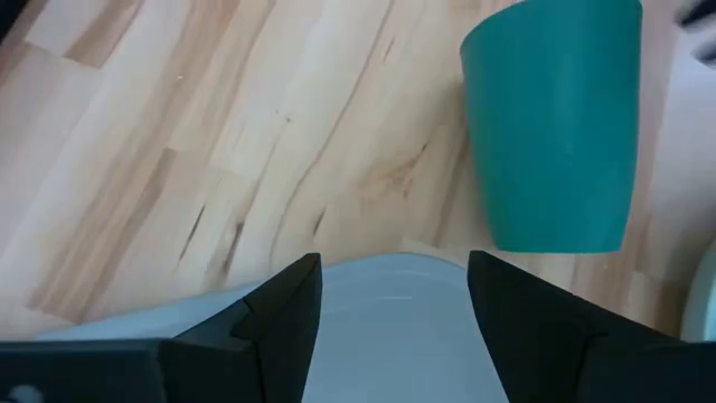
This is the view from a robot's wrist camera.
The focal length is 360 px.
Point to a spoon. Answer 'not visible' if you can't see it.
not visible
